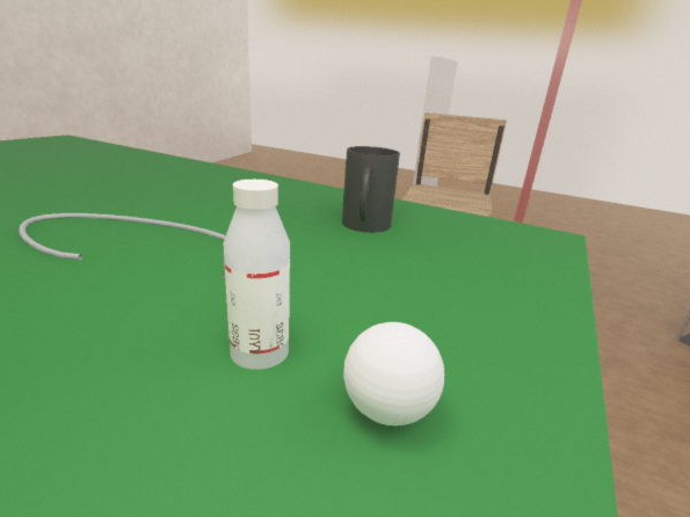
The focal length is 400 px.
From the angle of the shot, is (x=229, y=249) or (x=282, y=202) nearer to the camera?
(x=229, y=249)

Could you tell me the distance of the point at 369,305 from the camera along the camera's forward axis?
415 millimetres

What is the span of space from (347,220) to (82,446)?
44.7 cm

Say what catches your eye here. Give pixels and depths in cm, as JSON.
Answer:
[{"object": "ball", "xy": [393, 373], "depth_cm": 23.9}, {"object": "bottle", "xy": [256, 277], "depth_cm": 28.1}, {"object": "mug", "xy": [378, 188], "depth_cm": 58.5}]

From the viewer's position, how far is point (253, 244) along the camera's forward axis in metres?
0.274

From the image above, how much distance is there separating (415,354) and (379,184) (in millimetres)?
375

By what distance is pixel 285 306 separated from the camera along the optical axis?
309 millimetres

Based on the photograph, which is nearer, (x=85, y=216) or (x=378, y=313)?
(x=378, y=313)

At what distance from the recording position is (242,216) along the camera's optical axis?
274mm

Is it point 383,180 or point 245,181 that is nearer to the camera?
point 245,181

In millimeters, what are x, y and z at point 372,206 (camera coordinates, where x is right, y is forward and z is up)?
(41, 595, 76)

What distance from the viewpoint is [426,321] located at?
39.4 cm

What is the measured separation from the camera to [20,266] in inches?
17.34

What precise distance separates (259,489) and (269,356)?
104mm

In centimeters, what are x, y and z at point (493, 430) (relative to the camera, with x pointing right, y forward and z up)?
(10.1, 27.4, -11.7)

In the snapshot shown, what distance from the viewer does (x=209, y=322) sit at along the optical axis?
36.7cm

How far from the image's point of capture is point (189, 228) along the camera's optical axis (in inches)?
22.26

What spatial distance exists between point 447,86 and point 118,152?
1.964 metres
